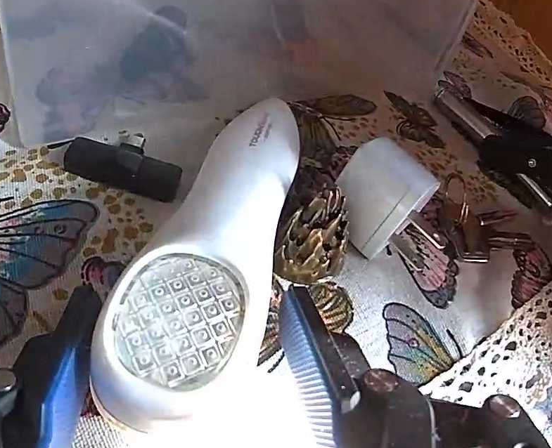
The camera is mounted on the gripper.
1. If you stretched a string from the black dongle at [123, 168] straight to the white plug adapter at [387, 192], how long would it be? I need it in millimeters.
95 millimeters
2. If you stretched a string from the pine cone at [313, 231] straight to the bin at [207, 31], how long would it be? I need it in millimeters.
85 millimeters
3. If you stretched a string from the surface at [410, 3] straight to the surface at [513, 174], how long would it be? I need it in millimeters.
109 millimeters
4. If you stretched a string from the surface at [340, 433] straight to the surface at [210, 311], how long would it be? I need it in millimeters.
42 millimeters
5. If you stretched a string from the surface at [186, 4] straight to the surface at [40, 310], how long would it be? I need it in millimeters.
114 millimeters
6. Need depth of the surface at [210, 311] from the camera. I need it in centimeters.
9.9 centimeters
